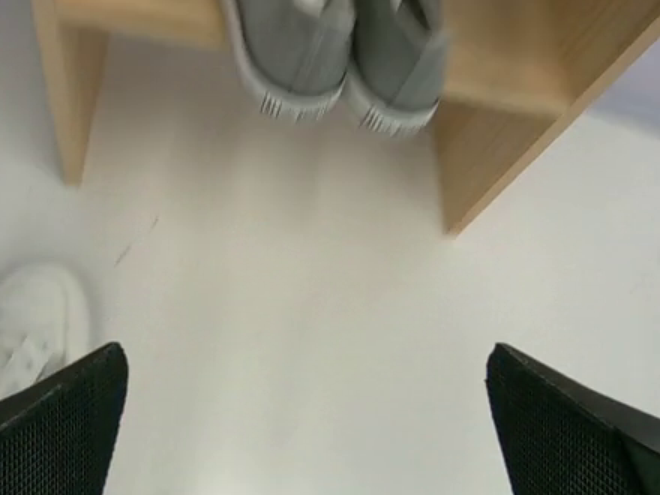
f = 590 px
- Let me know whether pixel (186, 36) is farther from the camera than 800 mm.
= No
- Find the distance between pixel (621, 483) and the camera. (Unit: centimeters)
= 8.4
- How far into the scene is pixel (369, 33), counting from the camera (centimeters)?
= 35.1
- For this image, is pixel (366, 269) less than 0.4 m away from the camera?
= No
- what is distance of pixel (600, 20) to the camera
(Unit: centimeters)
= 42.7
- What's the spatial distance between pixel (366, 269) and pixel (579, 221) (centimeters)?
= 28.3
